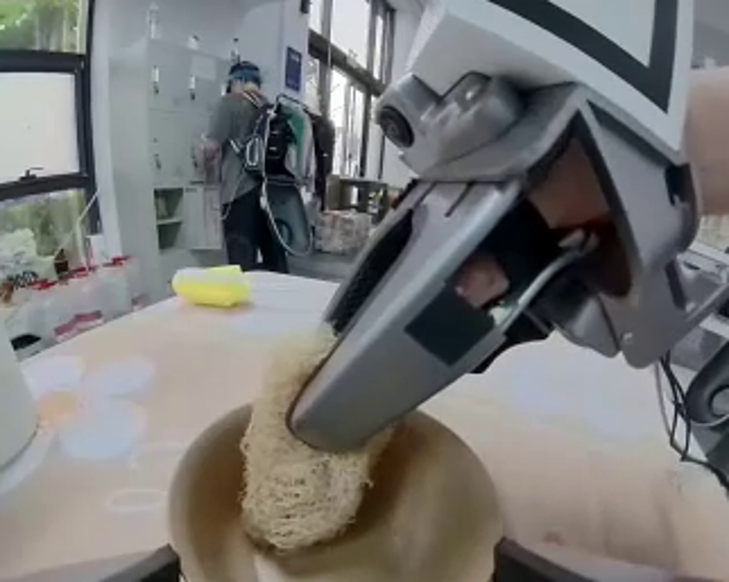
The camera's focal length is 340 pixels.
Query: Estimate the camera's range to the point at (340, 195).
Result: 477.0 centimetres
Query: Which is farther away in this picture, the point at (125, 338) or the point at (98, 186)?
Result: The point at (98, 186)
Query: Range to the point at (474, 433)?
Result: 21.6 centimetres
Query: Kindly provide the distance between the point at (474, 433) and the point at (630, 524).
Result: 11.6 centimetres
